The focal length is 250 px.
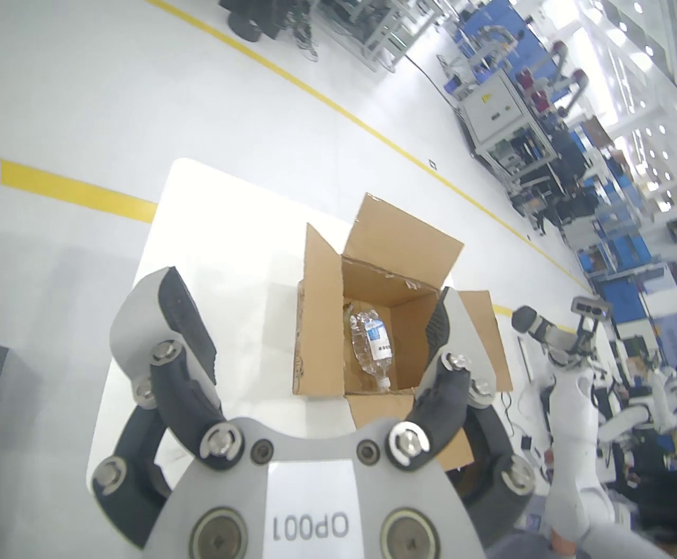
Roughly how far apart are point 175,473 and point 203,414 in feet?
1.331

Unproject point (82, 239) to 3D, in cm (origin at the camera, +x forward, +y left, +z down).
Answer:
(85.3, 84.8, -13.2)

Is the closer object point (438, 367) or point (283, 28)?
point (438, 367)

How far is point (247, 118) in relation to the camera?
1.503 m

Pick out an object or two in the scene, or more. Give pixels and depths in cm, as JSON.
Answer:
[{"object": "box", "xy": [407, 244], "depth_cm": 50.7}]

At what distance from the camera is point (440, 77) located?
14.793 ft

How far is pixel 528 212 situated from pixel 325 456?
6220 millimetres

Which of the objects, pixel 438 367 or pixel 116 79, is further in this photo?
pixel 116 79

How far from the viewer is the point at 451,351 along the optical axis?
8.7 cm

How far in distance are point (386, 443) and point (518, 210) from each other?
19.888 ft

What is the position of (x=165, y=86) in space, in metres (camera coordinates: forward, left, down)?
(1.248, 0.813, -0.987)

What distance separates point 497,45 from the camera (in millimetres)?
3960

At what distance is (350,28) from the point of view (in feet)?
9.708

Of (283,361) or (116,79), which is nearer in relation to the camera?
(283,361)

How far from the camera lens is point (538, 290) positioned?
3.837m

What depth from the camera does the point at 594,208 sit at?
4.562 meters

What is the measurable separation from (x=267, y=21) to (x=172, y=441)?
2655mm

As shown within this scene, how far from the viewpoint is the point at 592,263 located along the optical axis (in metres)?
6.066
